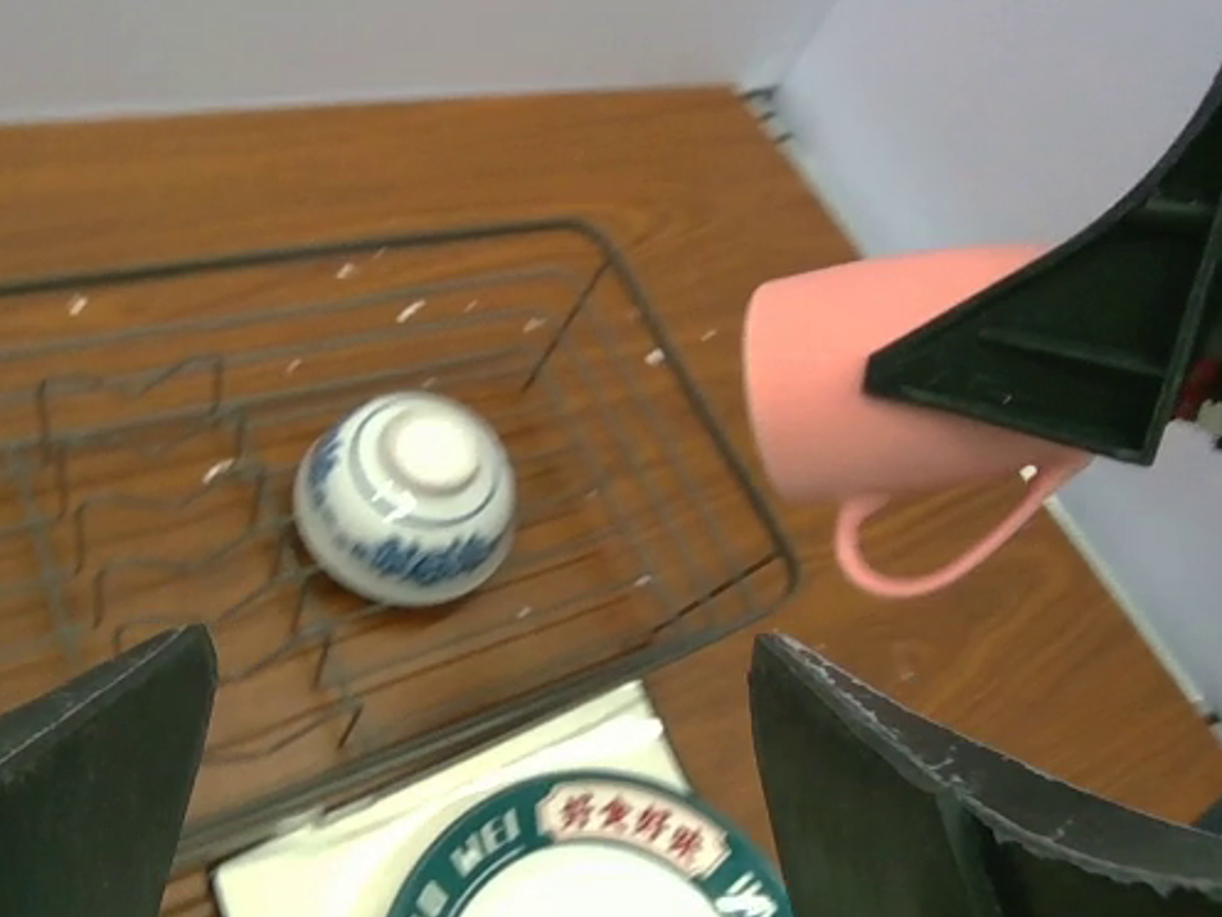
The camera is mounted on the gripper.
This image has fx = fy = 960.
(1) Is it true that the mug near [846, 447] is anywhere but the left half of the image?
Solution: Yes
(2) If this photo were printed and then turned round through a half circle, which side would the bowl near [407, 484] be on, left or right?
Solution: Right
